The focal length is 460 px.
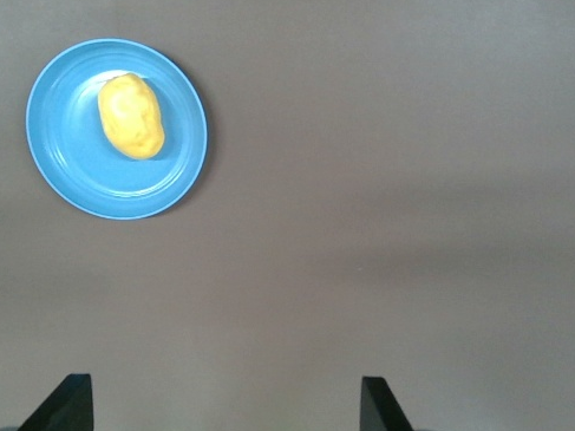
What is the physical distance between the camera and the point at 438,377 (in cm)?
64.7

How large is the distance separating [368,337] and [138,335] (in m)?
0.309

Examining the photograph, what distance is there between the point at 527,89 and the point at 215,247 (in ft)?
1.354

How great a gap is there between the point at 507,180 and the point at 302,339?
1.075 ft

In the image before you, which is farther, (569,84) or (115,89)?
(569,84)

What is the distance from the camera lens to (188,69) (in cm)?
50.8

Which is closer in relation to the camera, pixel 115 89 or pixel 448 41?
pixel 115 89

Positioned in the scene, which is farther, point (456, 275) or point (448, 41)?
point (456, 275)

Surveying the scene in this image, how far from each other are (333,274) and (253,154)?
0.186 metres

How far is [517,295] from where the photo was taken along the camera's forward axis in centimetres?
61.9

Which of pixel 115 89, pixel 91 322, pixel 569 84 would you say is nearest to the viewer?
pixel 115 89

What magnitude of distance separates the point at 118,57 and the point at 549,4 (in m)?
0.478

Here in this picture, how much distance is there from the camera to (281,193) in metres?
0.556

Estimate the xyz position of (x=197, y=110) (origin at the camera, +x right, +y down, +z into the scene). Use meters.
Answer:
(-0.101, -0.117, 0.506)

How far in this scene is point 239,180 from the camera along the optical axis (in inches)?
21.55

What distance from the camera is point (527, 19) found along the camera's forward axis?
52.2 centimetres

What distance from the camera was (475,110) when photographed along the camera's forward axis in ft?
1.790

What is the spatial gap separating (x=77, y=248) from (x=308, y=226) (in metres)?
0.291

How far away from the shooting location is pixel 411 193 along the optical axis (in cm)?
56.9

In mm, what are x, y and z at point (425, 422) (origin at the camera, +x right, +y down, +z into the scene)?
(200, 300, 668)

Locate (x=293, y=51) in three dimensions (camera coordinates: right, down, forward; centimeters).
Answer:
(0.6, -18.3, 51.2)

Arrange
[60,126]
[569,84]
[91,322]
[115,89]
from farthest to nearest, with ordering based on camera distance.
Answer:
[91,322], [569,84], [60,126], [115,89]

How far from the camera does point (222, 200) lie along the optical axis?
55.3cm
